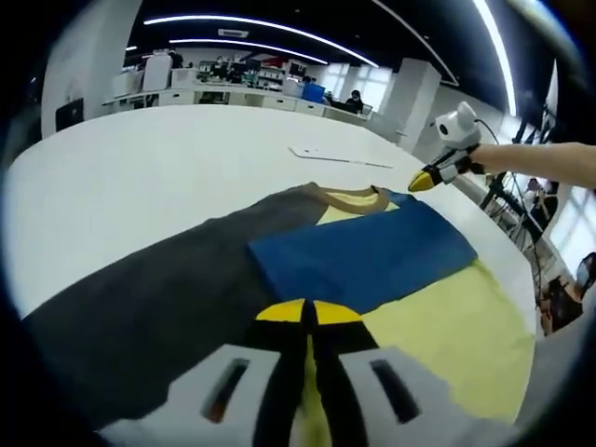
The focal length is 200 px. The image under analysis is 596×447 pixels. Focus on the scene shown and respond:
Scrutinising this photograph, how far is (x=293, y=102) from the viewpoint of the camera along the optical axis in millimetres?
1989

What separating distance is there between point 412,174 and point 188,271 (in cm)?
57.3

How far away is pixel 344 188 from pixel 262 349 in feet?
0.862

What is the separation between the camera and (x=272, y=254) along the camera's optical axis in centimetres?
15.4

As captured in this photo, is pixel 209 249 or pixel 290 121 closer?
pixel 209 249

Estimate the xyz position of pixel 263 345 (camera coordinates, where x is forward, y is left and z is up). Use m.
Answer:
(0.068, 0.018, -0.052)

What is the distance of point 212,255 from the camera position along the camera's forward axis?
138 millimetres

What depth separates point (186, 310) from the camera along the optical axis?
0.327ft

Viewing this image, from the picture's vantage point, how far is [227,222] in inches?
6.72

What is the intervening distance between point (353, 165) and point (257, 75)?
6143mm

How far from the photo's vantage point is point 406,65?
289.3cm

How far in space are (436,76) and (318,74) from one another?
4.184 metres

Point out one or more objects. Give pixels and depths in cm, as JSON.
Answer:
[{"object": "garment", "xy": [353, 261], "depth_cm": 17.0}]

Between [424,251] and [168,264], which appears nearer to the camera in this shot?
[168,264]

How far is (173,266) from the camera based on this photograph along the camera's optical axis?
4.68 inches

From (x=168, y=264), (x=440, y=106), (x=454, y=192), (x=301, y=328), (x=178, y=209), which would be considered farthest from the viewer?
(x=440, y=106)

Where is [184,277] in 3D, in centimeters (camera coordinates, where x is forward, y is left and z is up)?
(11.7, 8.7, -4.1)

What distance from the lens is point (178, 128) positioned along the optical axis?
0.367 metres
